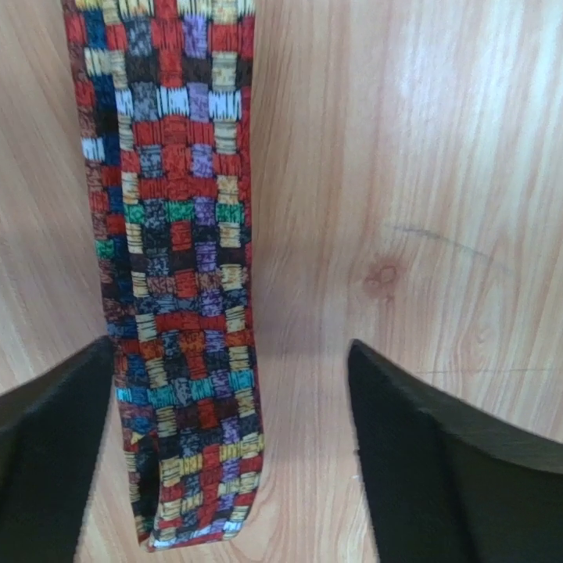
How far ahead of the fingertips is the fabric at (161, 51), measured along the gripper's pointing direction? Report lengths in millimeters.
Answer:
Close to 23 millimeters.
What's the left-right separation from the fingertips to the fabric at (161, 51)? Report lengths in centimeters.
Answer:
Around 1.4 centimeters to the left.
